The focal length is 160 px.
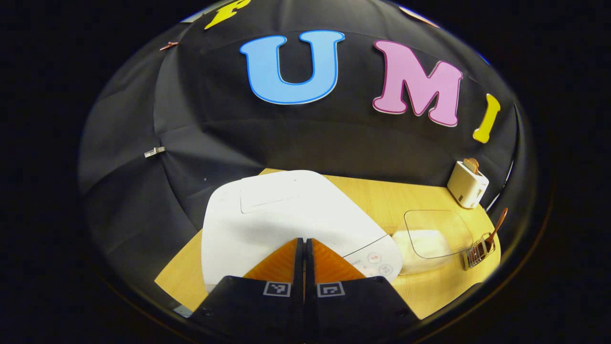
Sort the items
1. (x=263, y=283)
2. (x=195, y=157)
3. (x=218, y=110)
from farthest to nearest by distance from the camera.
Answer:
1. (x=195, y=157)
2. (x=218, y=110)
3. (x=263, y=283)

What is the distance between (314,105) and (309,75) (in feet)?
0.378

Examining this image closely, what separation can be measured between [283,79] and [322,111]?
174 mm

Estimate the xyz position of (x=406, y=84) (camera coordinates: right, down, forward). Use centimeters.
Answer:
(30.0, -30.3, 29.9)

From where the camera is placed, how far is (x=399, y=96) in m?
0.337

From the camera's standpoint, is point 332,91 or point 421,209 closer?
point 332,91

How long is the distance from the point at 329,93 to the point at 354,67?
12.6 centimetres

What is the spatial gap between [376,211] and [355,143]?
0.291m

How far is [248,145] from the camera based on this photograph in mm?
619

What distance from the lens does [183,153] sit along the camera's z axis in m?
0.550

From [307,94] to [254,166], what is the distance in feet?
1.565

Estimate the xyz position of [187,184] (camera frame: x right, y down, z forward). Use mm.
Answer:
(-596, 53, 609)

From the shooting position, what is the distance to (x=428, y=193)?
0.540m

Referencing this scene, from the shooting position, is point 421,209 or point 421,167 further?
point 421,167

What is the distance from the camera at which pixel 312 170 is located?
2.188 feet

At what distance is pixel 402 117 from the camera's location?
15.27 inches

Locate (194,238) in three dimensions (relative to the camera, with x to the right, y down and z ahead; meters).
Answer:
(-0.364, 0.235, 0.361)

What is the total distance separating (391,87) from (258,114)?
1.489 feet

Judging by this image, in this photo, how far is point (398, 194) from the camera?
22.11 inches

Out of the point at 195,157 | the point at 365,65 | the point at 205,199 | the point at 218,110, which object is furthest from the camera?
the point at 205,199

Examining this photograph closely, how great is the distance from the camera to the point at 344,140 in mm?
514

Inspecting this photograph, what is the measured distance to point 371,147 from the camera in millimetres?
513

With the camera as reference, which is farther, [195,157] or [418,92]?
[195,157]
